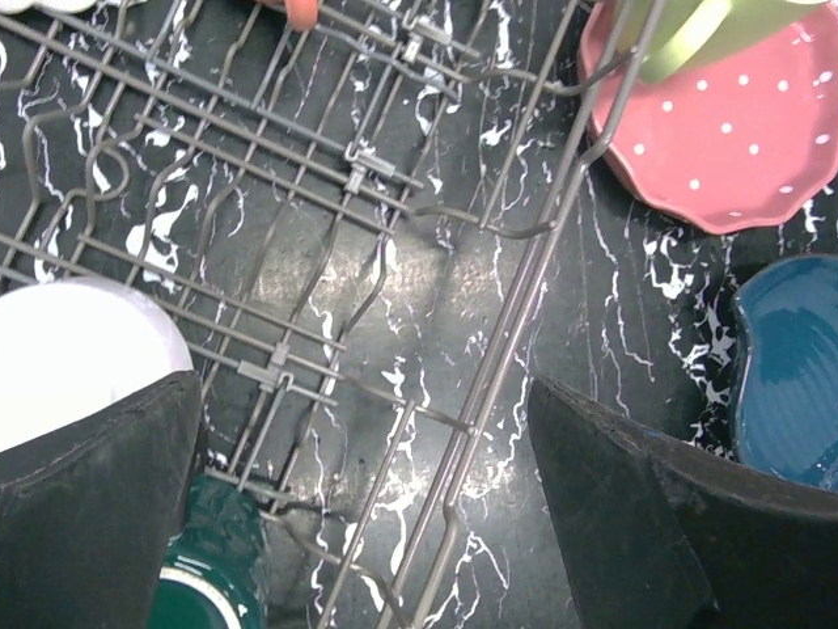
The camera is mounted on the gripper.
[request] Is the part of the dish rack at <159, 95> lost if only the right half of the frame is kept?
[reply] Yes
[request] Would telling the robot to swing its gripper leftward in the camera frame send it away from it or toward it, with respect to the yellow-green mug at <706, 29>?
[reply] Away from it
[request] Scanning sideways across the image, starting from which edge, left or right, would the white bowl at <70, 343> turn up later?
[reply] Right
[request] To set a sponge in the opposite half of the image from the part of the pink dotted plate at <726, 153>, should the robot put it in the left or right half?
[reply] Left
